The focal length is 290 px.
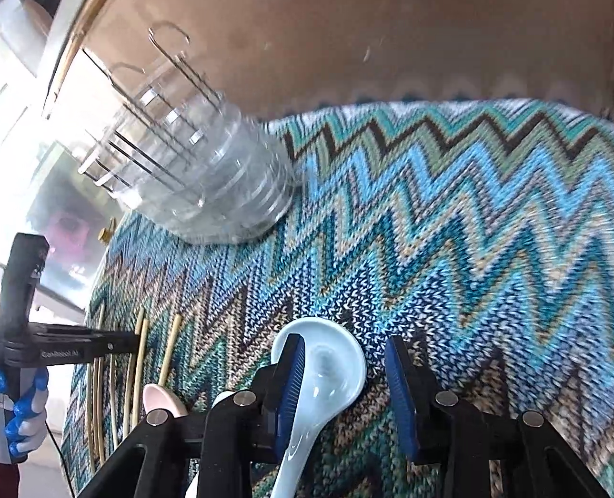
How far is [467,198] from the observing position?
149 millimetres

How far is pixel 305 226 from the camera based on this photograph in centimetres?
20.6

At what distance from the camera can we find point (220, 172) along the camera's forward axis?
16.9 cm

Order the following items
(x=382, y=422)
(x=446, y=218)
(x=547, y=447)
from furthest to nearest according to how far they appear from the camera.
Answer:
1. (x=446, y=218)
2. (x=382, y=422)
3. (x=547, y=447)

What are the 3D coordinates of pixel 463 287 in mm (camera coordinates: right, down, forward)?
(78, 19, 131)

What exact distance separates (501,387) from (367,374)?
6.8 cm

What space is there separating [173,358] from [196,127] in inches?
6.89

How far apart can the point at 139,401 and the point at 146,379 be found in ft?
0.08

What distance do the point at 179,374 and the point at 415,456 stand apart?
0.20m

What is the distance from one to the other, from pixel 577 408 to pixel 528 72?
0.23 m

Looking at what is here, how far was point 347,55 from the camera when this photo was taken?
0.686ft

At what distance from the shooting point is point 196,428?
65 millimetres

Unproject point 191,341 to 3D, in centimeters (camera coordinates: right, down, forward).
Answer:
(-9.2, 7.0, 21.0)

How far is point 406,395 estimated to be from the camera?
0.248 feet

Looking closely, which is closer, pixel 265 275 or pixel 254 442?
pixel 254 442

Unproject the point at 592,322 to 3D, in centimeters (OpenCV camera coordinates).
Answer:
(13.1, 3.2, 8.4)

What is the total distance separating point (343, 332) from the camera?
0.13 meters

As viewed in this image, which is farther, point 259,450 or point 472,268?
point 472,268

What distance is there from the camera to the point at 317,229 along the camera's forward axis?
19.9cm

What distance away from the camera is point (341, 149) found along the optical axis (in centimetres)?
22.8

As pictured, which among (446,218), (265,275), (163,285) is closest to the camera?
(446,218)

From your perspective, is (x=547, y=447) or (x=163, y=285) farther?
(x=163, y=285)

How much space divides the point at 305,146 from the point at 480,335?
21.1 centimetres
